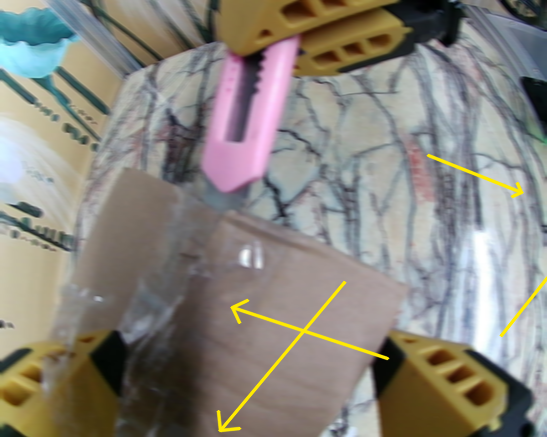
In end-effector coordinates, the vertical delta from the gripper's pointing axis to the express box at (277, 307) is 2.0 cm up.
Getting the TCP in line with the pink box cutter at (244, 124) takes 0.5 cm to the right and 6.5 cm up.
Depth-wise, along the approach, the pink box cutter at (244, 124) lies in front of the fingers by 3.8 cm.
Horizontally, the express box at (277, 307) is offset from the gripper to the right.
